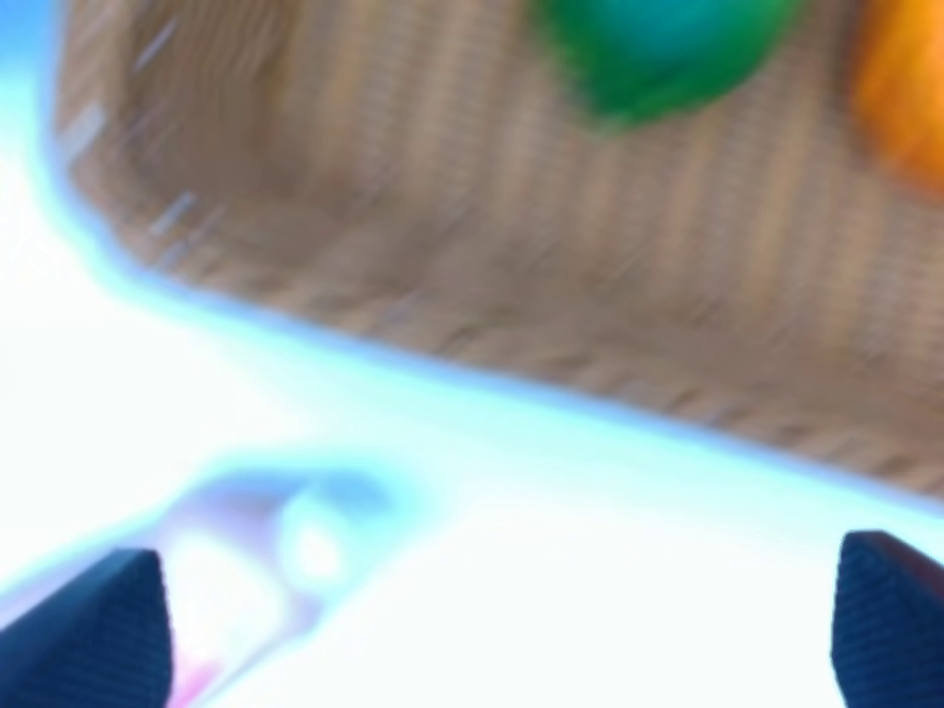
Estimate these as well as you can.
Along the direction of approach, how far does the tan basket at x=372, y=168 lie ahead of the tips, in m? Counting only the direction the gripper points, the tan basket at x=372, y=168 is ahead of the jaw tips by 0.151 metres.
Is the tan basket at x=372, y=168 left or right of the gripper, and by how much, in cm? The lateral shift required before the jaws line up with the tan basket at x=372, y=168 is 3.1 centimetres to the left.
